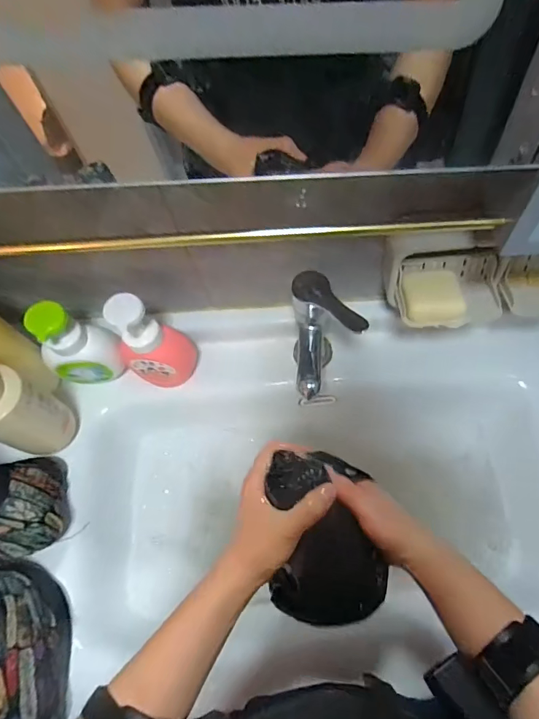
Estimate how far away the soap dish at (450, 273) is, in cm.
48.7
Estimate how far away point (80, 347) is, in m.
0.522
